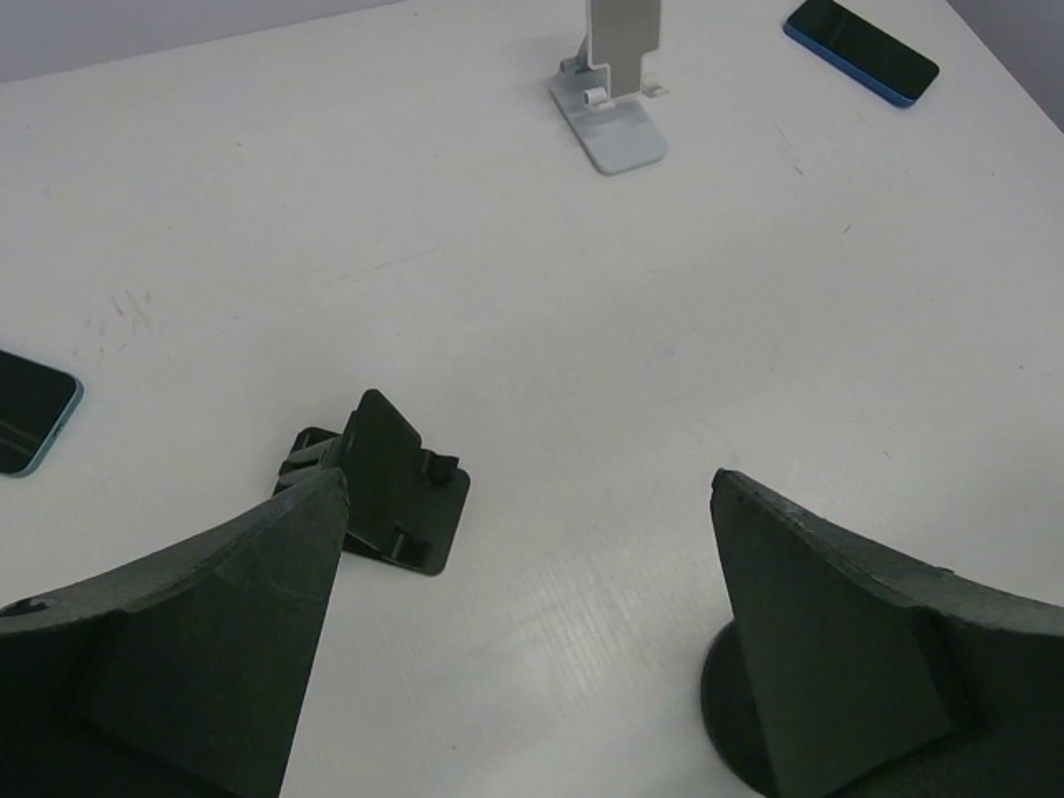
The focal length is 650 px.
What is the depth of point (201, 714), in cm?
8.6
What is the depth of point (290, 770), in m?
0.36
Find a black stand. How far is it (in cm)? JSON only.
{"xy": [391, 491], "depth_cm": 35.1}
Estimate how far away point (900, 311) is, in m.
0.52
